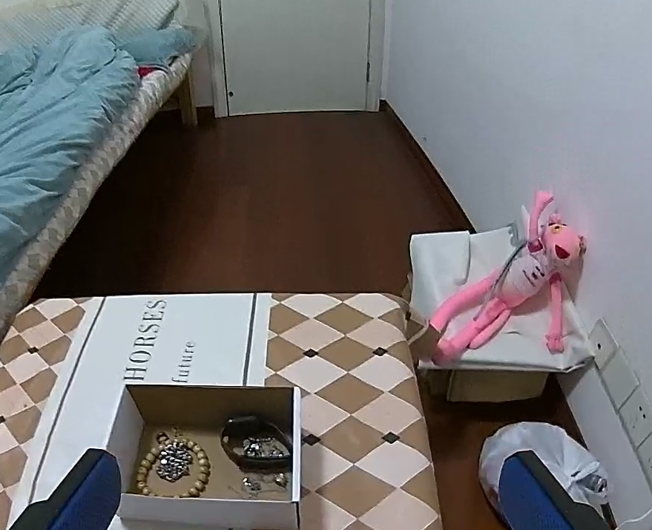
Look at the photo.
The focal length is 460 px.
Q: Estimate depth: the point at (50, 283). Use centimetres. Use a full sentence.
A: In camera coordinates, the point at (50, 283) has a depth of 132.8 cm.
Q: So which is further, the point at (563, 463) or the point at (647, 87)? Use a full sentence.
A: Between the point at (563, 463) and the point at (647, 87), the object deeper in the scene is the point at (563, 463).
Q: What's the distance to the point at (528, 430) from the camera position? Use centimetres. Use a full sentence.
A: The point at (528, 430) has a depth from the camera of 81.9 cm.
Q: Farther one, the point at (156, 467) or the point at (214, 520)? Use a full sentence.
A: In this photo, of the point at (156, 467) and the point at (214, 520), the more distant one is the point at (156, 467).
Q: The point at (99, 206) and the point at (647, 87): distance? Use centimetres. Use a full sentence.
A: The direct distance between the point at (99, 206) and the point at (647, 87) works out to 186.0 cm.
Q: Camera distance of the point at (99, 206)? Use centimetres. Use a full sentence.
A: In this image, the depth of the point at (99, 206) is roughly 172.5 cm.
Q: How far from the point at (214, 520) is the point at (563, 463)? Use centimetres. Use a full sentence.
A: Taking depth into account, the point at (563, 463) and the point at (214, 520) are 65.2 cm apart.
